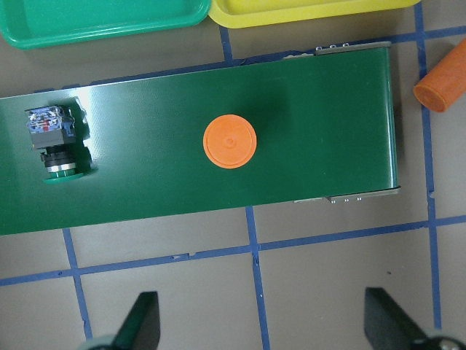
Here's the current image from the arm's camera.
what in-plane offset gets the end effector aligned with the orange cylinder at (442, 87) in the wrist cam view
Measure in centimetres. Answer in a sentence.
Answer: It needs 22.3 centimeters to the right and 13.2 centimeters up.
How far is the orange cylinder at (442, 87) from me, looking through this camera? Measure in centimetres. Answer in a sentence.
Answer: Its depth is about 38.3 centimeters.
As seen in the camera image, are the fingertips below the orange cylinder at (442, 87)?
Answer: Yes.
